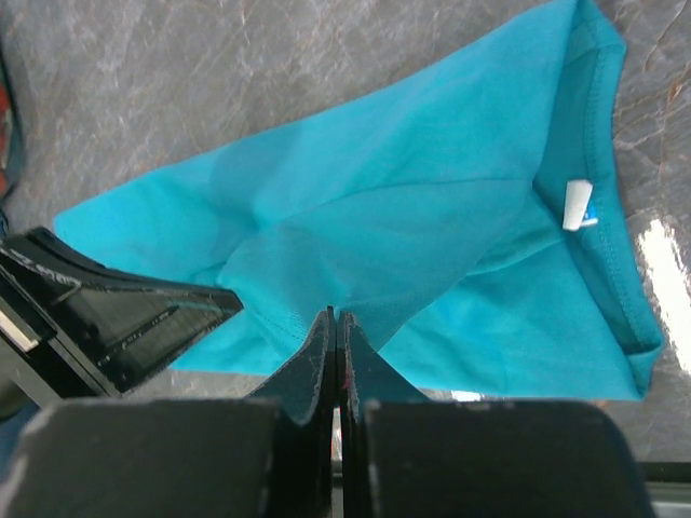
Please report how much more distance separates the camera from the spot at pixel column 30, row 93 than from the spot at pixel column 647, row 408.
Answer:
approx. 32.5 cm
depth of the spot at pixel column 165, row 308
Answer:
approx. 23.9 cm
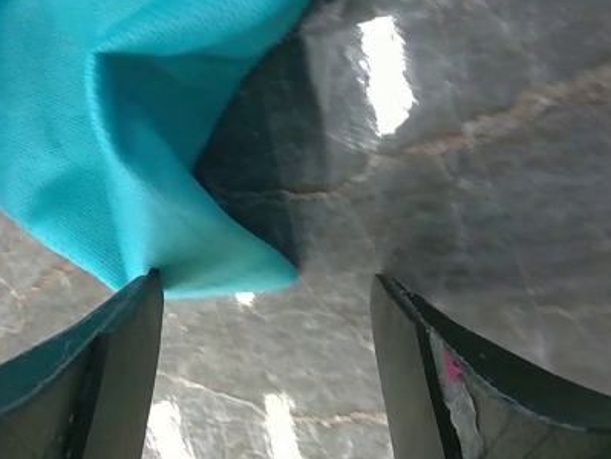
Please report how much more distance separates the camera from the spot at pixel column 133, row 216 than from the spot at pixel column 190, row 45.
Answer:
approx. 2.5 cm
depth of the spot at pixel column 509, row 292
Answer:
approx. 13.9 cm
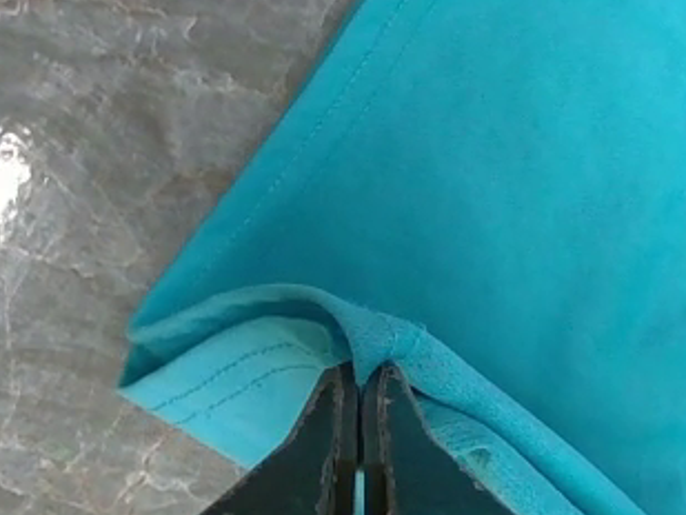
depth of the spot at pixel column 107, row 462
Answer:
approx. 24.2 cm
